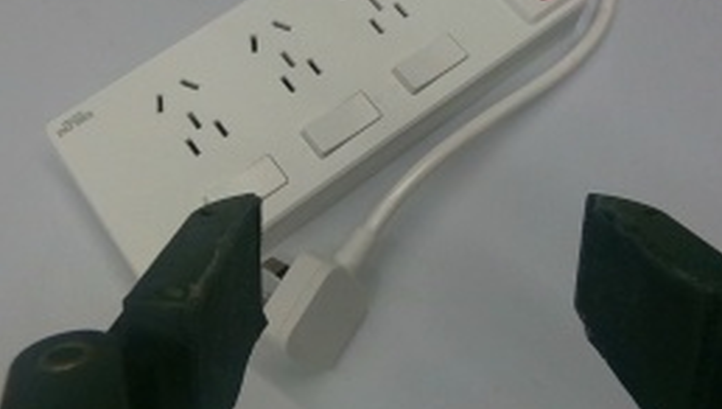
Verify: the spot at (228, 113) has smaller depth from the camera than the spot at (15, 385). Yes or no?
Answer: No
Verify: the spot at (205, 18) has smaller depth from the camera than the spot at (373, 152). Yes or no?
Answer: No
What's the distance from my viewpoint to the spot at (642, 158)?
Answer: 0.254 m
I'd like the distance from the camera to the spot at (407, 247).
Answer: 0.243 m
